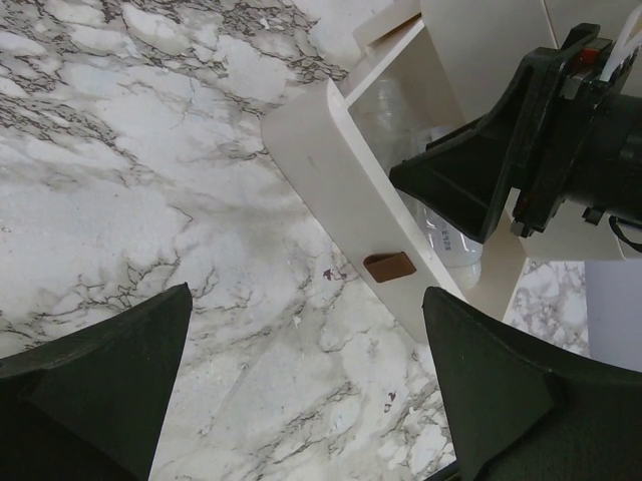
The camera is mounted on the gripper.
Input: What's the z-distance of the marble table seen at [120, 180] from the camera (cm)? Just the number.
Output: 22.5
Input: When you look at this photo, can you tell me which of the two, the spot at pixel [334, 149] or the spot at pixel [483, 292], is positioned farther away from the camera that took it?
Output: spot at pixel [483, 292]
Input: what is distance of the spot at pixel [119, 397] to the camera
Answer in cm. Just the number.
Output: 9.7
